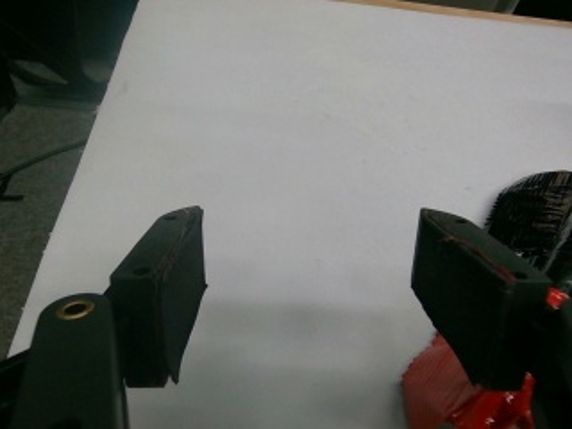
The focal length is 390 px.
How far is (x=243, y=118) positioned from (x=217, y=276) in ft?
0.317

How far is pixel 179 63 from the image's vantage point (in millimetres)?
231

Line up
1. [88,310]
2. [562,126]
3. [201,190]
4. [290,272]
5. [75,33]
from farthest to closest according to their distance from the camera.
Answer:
[75,33] → [562,126] → [201,190] → [290,272] → [88,310]

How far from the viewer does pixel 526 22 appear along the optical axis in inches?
14.94

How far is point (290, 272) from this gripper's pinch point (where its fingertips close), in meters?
0.032

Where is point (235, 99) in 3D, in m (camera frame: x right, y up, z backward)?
(-0.028, 0.064, -0.213)

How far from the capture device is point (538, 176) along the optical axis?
0.186 metres

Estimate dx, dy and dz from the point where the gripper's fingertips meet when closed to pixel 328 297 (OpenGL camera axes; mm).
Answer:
(9, -22, -25)

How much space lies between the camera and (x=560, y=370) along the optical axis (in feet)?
0.205

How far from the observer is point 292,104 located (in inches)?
8.58

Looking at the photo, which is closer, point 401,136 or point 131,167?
point 131,167

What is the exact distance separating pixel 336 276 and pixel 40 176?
43.66 inches

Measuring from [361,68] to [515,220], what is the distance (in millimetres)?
145

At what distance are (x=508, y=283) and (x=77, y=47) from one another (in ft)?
4.795

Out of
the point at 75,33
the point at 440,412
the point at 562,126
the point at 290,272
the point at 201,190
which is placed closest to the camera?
the point at 440,412

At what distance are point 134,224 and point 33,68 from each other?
4.514 feet

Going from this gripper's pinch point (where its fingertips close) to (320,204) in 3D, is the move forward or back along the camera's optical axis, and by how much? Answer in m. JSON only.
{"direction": "forward", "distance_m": 0.055}

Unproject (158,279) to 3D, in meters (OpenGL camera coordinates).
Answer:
(-0.021, -0.011, -0.064)

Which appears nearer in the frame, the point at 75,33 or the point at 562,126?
the point at 562,126

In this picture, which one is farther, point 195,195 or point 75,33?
point 75,33

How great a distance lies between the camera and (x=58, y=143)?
1103 millimetres

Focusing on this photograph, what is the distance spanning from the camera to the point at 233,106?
0.208 m

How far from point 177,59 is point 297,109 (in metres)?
0.083

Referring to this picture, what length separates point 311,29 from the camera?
0.289 meters

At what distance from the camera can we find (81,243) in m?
0.138

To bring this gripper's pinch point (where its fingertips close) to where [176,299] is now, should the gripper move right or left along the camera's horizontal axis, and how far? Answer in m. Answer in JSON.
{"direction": "left", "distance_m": 0.026}

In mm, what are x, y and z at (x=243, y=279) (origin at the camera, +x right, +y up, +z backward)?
(-15, -23, -138)
